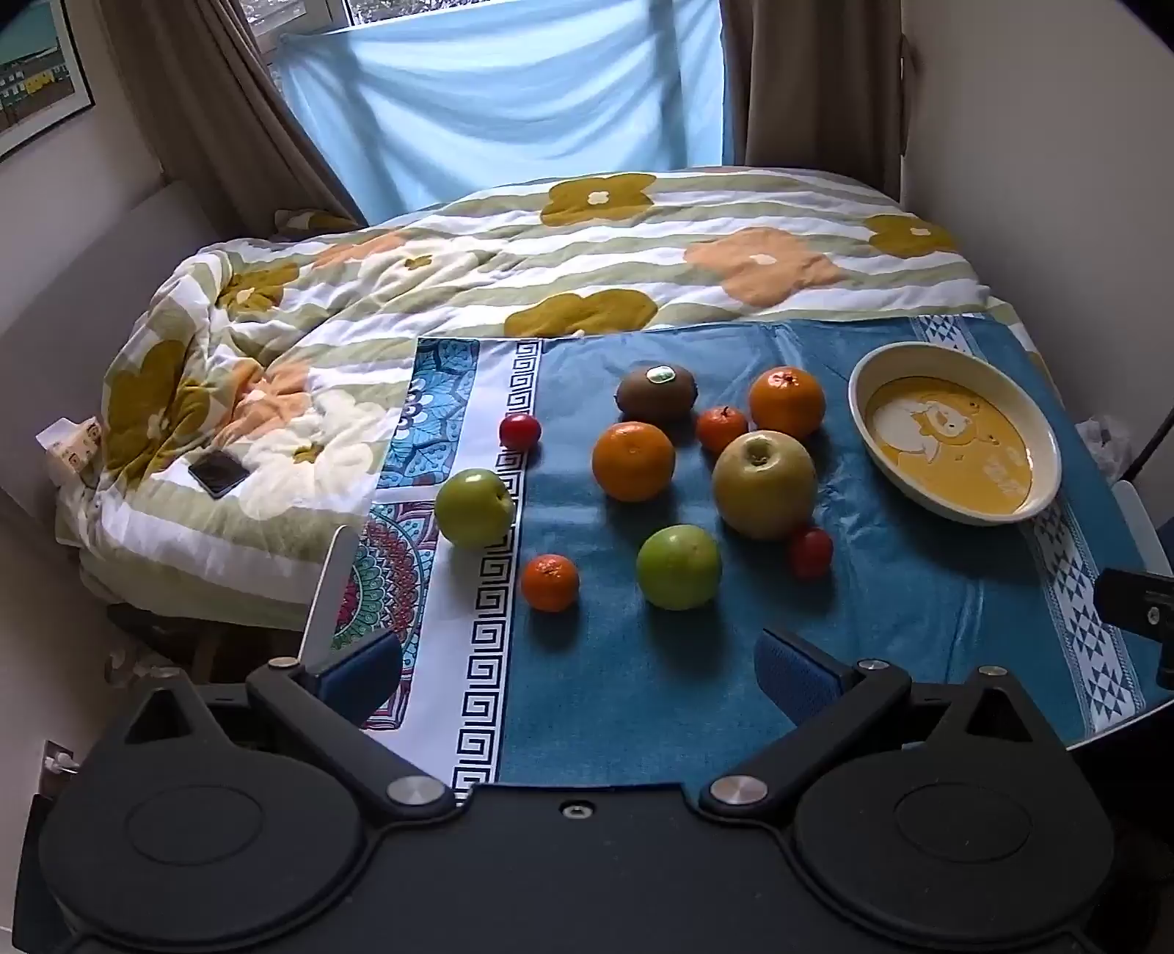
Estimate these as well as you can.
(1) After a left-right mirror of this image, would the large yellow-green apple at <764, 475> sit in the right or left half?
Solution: left
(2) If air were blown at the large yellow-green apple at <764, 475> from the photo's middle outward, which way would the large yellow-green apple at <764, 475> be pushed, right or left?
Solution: right
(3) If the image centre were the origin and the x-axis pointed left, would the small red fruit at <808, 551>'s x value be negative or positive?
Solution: negative
